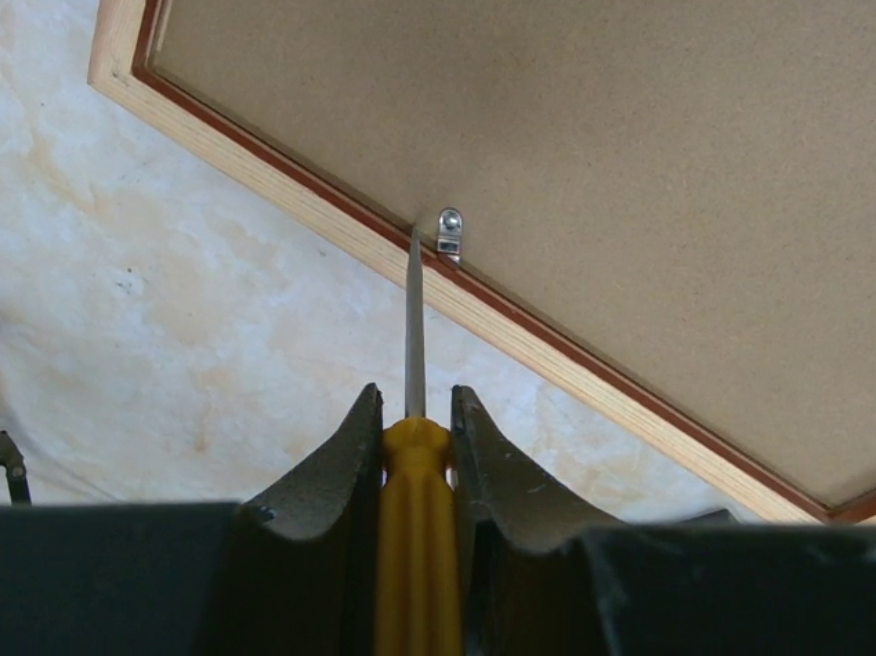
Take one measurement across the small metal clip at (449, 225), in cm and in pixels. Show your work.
Physical size ≈ 1.7 cm
Opposite edges: (448, 255), (451, 207)
Size in the image = √((451 - 448)² + (255 - 207)²) = 48 px
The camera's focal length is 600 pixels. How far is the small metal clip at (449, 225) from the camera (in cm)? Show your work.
Distance = focal length · physical size / size in the image = 600 · 1.7 / 48 = 21.2 cm
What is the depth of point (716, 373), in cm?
21.5
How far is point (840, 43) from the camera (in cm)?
15.0
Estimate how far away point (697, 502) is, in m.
0.27
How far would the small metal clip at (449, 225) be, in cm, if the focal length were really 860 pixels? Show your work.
Distance = focal length · physical size / size in the image = 860 · 1.7 / 48 = 30.5 cm
